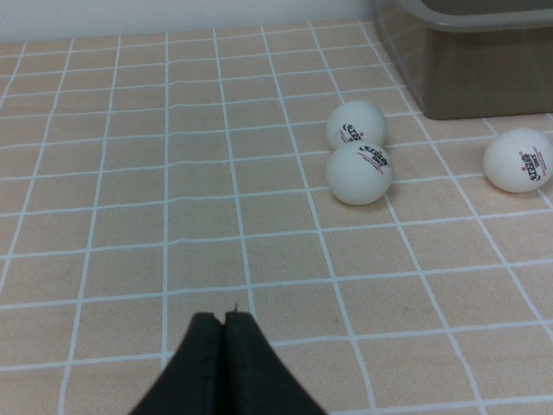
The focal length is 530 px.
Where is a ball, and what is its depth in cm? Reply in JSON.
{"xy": [520, 158], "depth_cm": 31.6}
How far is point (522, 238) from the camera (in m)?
0.31
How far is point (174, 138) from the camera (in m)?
0.41
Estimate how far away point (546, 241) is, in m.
0.31
